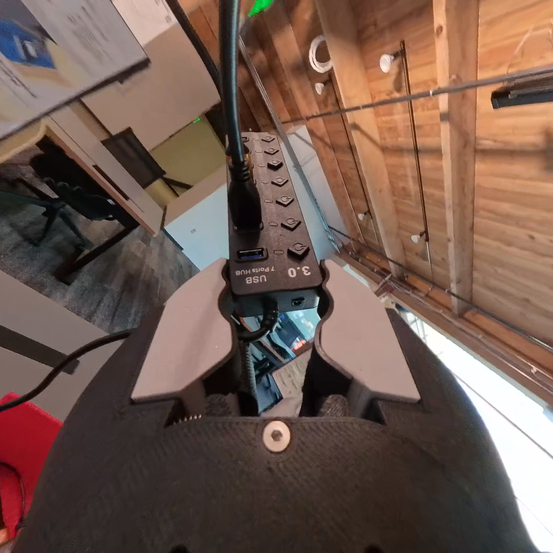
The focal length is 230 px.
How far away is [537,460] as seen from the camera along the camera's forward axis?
12.729 feet

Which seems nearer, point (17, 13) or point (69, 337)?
point (17, 13)

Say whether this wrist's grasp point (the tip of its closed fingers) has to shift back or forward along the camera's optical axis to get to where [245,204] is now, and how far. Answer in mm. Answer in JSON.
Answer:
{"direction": "back", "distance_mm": 25}

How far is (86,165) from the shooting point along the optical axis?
4.384 feet

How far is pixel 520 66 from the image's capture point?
5.209ft

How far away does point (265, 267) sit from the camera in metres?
0.115

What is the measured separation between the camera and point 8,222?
5.158ft

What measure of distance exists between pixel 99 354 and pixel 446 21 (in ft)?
8.834

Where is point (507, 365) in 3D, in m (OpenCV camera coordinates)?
(3.001, 1.149, 3.009)

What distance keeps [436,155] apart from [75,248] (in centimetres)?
367.3

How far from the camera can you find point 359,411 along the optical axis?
0.215 ft

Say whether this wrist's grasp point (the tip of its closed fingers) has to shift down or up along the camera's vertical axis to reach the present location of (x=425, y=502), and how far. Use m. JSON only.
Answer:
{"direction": "down", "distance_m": 0.048}

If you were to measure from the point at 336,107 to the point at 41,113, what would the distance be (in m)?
3.943

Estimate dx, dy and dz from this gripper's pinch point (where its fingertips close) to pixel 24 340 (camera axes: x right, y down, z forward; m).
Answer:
(-0.558, 0.150, 0.369)

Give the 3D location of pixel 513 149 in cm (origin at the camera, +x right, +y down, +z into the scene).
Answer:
(195.4, -105.0, 191.6)

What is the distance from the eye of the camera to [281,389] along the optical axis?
1239mm

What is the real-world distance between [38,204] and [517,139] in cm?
375.1

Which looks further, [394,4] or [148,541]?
[394,4]

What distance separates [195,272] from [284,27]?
4065 mm

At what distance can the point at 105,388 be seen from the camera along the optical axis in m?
0.062

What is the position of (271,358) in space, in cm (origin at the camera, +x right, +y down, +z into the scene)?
(-6.2, 96.0, 271.9)

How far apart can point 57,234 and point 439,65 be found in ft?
10.722

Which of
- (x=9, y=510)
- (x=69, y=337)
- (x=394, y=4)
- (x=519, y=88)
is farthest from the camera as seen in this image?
(x=394, y=4)

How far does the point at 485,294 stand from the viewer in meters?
3.220

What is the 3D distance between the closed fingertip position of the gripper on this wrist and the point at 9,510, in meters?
0.573

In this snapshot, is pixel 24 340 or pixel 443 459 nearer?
pixel 443 459

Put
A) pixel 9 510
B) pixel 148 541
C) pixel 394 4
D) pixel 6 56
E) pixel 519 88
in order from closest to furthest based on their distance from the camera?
pixel 148 541 → pixel 9 510 → pixel 6 56 → pixel 519 88 → pixel 394 4
